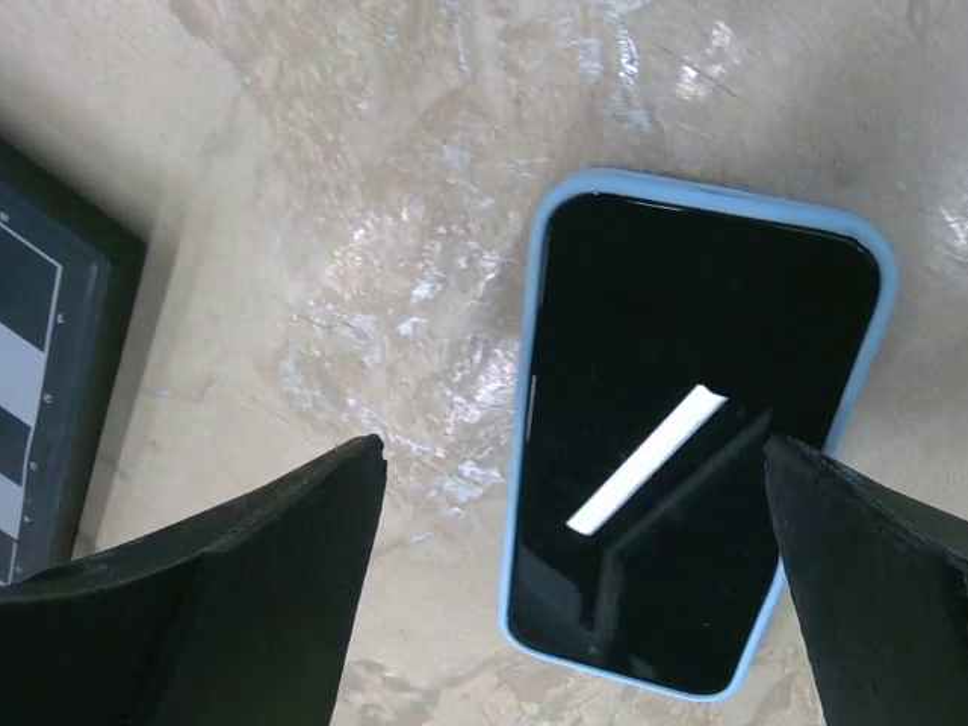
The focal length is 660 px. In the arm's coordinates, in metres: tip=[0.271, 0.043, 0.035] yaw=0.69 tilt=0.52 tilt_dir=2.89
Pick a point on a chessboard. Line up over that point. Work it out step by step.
Chessboard: at (35, 263)
Going straight down, the gripper lands at: (593, 452)
Error right in the picture ≈ -0.154 m
Error up in the picture ≈ 0.039 m
Picture right, in the arm's axes = (cos(yaw), sin(yaw)) = (cos(0.69), sin(0.69)) = (0.771, 0.637)
Picture up, in the arm's axes = (-sin(yaw), cos(yaw)) = (-0.637, 0.771)
Move = error right * picture right + error up * picture up = -0.154 * (0.771, 0.637) + 0.039 * (-0.637, 0.771) = (-0.144, -0.068) m
Goal = tip + move = (0.271, 0.043) + (-0.144, -0.068) = (0.127, -0.025) m
Length of the move = sqrt((-0.144)^2 + (-0.068)^2) = 0.159 m
Lined up already (within 0.02 m)? 0.159 >= 0.02, so no
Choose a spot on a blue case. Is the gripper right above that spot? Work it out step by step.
Blue case: at (636, 185)
Going straight down, the gripper lands at: (593, 452)
Error right in the picture ≈ 0.009 m
Error up in the picture ≈ 0.065 m
Picture right, in the arm's axes = (cos(yaw), sin(yaw)) = (cos(0.69), sin(0.69)) = (0.771, 0.637)
Picture up, in the arm's axes = (-sin(yaw), cos(yaw)) = (-0.637, 0.771)
Move = error right * picture right + error up * picture up = 0.009 * (0.771, 0.637) + 0.065 * (-0.637, 0.771) = (-0.034, 0.056) m
Goal = tip + move = (0.271, 0.043) + (-0.034, 0.056) = (0.237, 0.099) m
Length of the move = sqrt((-0.034)^2 + 0.056^2) = 0.066 m
Lined up (within 0.02 m)? 0.066 >= 0.02, so no
